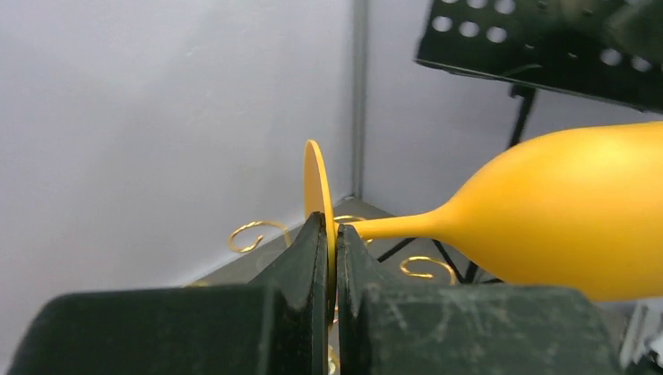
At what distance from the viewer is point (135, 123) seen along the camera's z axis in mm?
679

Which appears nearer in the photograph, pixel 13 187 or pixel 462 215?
pixel 462 215

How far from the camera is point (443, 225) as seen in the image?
0.157m

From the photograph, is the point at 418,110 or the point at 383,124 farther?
the point at 383,124

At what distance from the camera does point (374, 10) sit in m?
0.941

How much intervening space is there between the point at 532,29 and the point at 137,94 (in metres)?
0.650

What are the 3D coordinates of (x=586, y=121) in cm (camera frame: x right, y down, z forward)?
(47.3, -12.3, 69.5)

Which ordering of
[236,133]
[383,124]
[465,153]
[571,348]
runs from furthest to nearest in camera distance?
[383,124], [465,153], [236,133], [571,348]

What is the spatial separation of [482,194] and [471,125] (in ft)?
2.529

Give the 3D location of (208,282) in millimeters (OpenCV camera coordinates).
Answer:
(-262, 202, 836)

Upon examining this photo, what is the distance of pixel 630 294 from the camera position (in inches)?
5.66

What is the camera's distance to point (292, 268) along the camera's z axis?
3.61 inches

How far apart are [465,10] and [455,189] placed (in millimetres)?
470

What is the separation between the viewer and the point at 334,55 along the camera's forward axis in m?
0.964

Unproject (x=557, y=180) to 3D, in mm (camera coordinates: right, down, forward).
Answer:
(85, -3, 142)

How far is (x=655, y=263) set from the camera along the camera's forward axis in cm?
13.5

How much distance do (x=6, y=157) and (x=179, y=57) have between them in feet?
0.991

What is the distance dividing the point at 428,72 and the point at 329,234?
2.791 ft

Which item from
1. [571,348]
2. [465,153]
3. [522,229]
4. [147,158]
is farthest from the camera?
[465,153]

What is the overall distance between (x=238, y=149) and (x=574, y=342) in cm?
85.3

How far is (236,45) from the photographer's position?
767mm

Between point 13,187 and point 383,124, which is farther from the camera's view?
point 383,124

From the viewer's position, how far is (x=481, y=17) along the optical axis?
586mm
